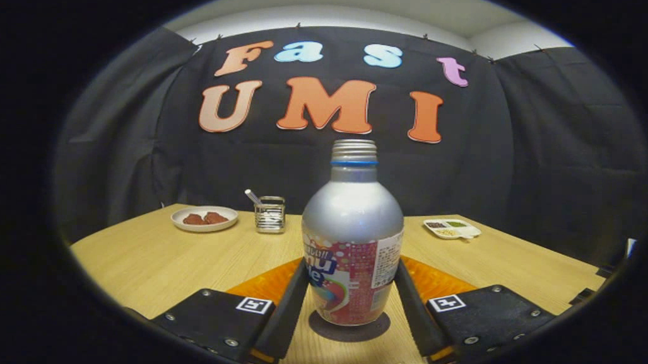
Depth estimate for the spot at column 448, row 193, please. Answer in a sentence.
Relative to the camera, the spot at column 448, row 193 sits at a depth of 68.2 cm.
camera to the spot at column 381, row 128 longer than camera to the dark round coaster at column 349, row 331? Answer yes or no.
Yes
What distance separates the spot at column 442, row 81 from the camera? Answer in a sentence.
Measured from the camera, the spot at column 442, row 81 is 61.5 cm away.
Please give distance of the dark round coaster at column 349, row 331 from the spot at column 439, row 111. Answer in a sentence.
The segment joining the dark round coaster at column 349, row 331 and the spot at column 439, row 111 has a length of 78.5 cm.
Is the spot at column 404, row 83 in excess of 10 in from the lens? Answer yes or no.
Yes
